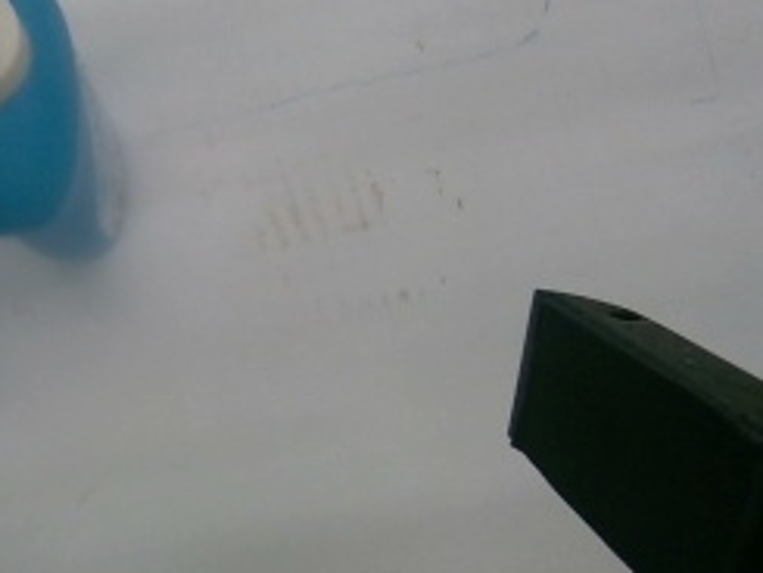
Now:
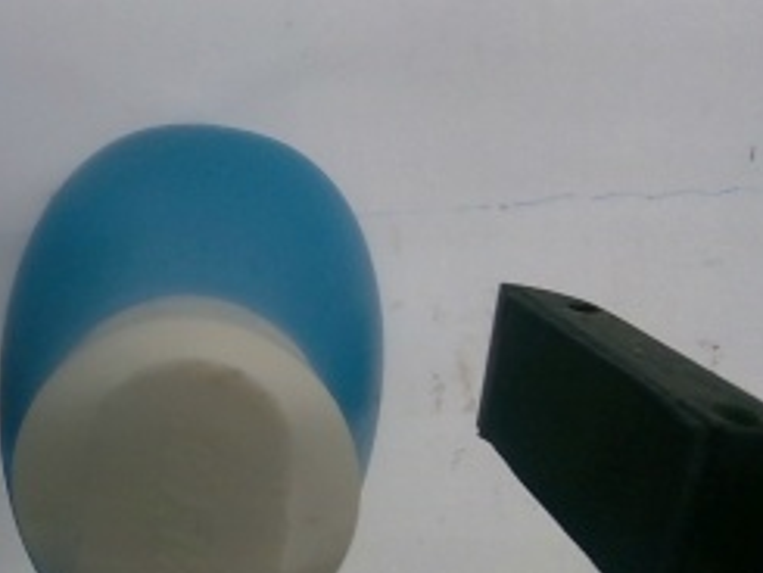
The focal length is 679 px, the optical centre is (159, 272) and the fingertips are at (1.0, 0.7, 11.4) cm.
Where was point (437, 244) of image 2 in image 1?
[236, 133]
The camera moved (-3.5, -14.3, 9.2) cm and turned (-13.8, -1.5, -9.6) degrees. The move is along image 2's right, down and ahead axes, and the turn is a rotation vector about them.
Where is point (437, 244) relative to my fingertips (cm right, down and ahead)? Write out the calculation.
Match in image 1: (236, 133)
Lens distortion: small
Without the rotation = (236, 133) rotated by (13.8, 1.5, 9.6) degrees = (300, -32)
Disparity in y = -32 − 244 = -276 px
Pixels from centre = -32 − 272 = -304 px
Depth = (focal length × move down − pixels from centre × move ahead) ÷ disparity = (679 × (-14.3) − (-304) × 9.2) ÷ (-276) = (-9709.7 − (-2796.8)) ÷ (-276) = -6912.9 ÷ (-276) = 25.0 cm
Right of the camera = (x − centre x) × depth ÷ focal length = (437 − 159) × 25.0 ÷ 679 = 10.2 cm
Down from the camera = (y − centre y) × depth ÷ focal length = (244 − 272) × 25.0 ÷ 679 = -1.0 cm
From the fingertips = (right, down, depth) − fingertips = (10.2, -1.0, 25.0) − (1.0, 0.7, 11.4) = (9.2, -1.7, 13.6) cm
Is that point where the fingertips would close? no
